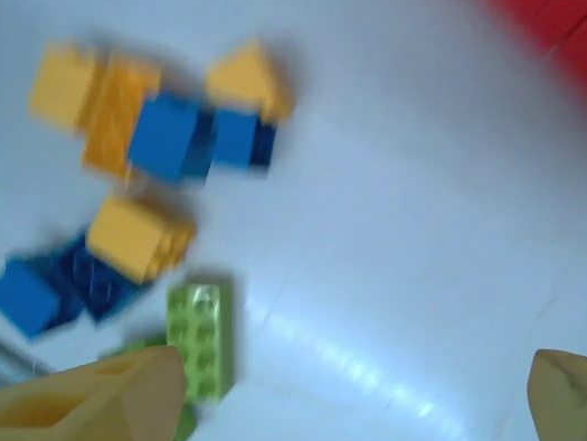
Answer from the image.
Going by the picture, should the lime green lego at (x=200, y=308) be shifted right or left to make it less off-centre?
right
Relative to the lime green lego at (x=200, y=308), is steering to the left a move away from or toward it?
toward
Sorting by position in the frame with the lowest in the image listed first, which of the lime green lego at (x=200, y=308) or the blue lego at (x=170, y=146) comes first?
the lime green lego
